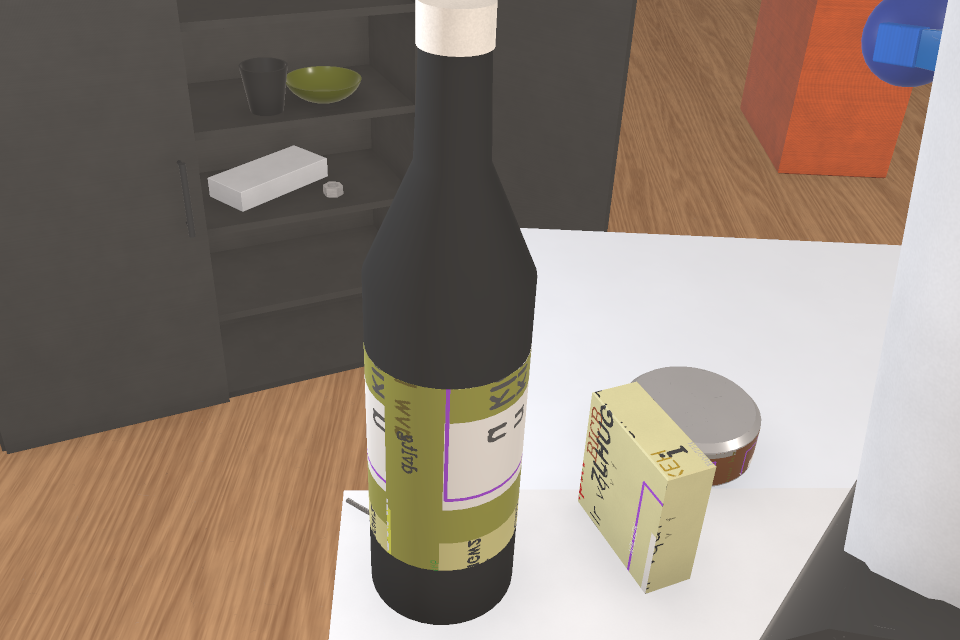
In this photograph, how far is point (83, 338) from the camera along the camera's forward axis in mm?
1586

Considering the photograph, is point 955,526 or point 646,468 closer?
point 955,526

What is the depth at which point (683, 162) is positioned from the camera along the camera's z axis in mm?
2832

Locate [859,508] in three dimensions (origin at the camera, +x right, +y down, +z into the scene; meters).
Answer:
(0.101, 0.050, 0.251)

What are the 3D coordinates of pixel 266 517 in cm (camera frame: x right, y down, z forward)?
(-34.9, 32.3, 153.9)

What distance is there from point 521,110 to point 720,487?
105.3 centimetres

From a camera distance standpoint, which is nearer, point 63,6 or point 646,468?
point 646,468

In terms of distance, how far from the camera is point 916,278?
0.211 metres

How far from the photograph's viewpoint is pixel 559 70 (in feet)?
4.757

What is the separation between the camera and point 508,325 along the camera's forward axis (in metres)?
0.389

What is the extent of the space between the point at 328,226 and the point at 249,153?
23.8 centimetres

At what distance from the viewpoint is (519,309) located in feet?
1.280

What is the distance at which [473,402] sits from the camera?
1.316 feet

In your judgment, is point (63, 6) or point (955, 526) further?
point (63, 6)

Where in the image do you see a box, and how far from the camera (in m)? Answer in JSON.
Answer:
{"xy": [644, 485], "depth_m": 0.476}

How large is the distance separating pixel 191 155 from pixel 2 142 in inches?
10.63

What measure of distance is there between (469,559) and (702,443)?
0.562 ft

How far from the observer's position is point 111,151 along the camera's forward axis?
1447 millimetres
